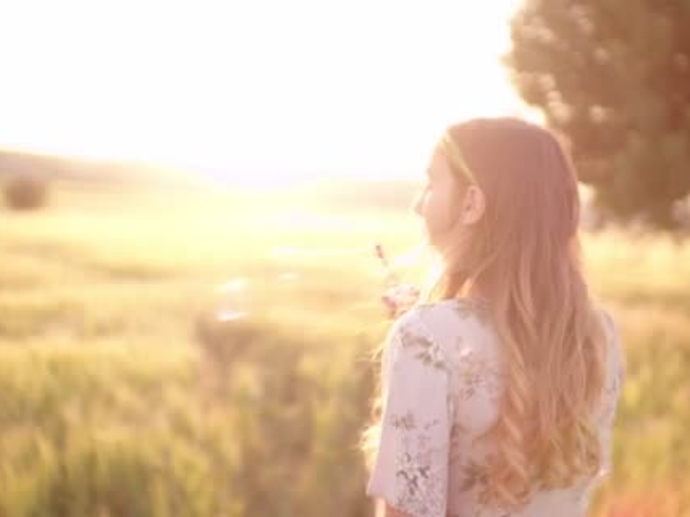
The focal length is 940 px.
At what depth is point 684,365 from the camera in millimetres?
8216

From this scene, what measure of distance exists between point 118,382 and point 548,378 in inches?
203

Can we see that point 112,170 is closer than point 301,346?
No

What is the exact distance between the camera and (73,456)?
5136 millimetres

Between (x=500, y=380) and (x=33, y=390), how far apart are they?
16.0 ft

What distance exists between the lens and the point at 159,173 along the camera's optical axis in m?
76.5

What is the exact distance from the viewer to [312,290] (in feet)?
48.5

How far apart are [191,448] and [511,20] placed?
40.6 ft

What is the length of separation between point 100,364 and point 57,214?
35.9 meters

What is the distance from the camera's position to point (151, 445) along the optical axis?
5.35 m

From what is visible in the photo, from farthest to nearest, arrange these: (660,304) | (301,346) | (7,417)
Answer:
(660,304)
(301,346)
(7,417)

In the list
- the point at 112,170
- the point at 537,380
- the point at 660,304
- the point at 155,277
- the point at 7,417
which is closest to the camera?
the point at 537,380

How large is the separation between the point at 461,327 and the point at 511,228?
0.26 metres

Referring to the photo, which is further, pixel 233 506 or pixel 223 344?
pixel 223 344

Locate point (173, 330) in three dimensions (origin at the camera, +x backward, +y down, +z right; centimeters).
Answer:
(-980, 75, -178)

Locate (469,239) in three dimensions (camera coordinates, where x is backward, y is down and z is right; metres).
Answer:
(-2.15, -0.04, 0.29)

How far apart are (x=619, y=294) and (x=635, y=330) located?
793 cm

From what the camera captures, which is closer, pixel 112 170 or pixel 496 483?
pixel 496 483

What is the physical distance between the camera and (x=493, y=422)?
6.98ft

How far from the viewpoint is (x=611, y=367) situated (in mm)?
2510

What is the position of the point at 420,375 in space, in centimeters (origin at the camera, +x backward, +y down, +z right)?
(-205, 26, 17)

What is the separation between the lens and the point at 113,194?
64.7 meters

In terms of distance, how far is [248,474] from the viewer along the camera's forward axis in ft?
18.8
